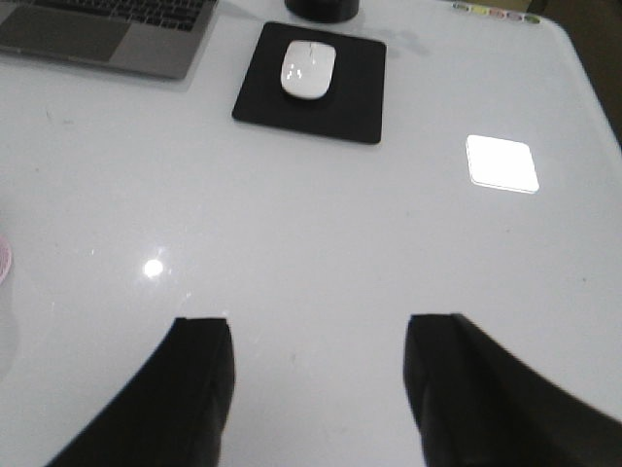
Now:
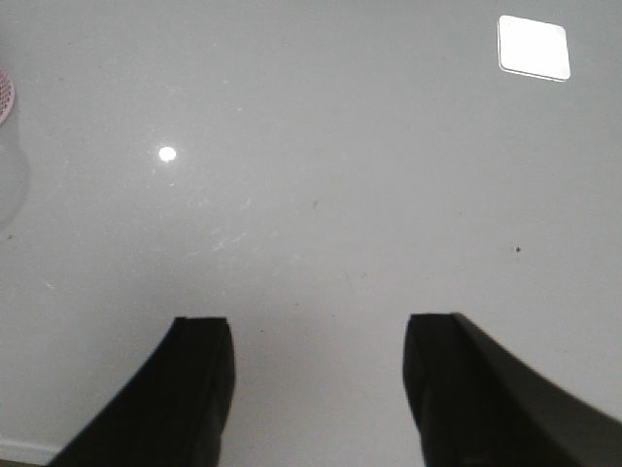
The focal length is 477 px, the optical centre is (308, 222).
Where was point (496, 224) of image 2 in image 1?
hidden
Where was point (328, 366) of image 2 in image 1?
out of view
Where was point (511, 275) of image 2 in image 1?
hidden
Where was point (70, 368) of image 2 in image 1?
out of view
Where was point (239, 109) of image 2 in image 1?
[222, 266]
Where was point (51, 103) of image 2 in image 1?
[45, 267]
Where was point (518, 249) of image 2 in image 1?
hidden
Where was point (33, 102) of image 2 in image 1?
[28, 267]
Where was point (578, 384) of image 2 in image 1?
out of view
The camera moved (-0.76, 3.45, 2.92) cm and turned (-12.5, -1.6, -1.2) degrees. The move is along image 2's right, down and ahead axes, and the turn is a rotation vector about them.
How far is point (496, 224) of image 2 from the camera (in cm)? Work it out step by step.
In image 1: hidden, so can't triangulate
Estimated depth ≈ 35.2 cm
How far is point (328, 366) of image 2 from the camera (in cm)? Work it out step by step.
In image 1: out of view, so can't triangulate
Estimated depth ≈ 29.7 cm
